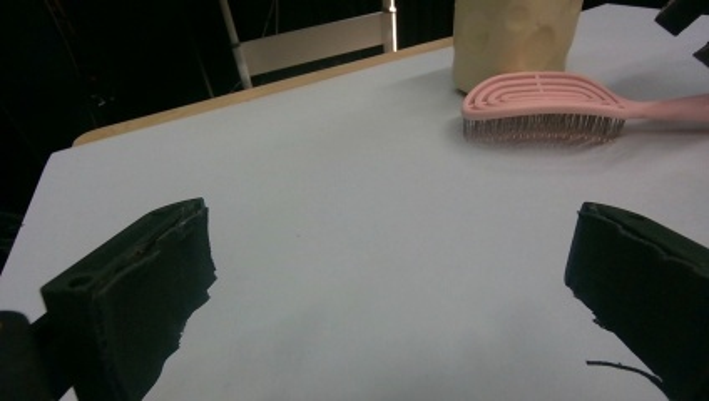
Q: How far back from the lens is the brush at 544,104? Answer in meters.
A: around 0.259m
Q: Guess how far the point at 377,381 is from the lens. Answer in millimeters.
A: around 149mm
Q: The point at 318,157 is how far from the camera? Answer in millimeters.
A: around 295mm
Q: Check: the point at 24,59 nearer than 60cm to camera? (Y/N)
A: N
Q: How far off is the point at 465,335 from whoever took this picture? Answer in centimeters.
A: around 16.2cm
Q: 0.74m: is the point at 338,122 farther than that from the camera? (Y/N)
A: N
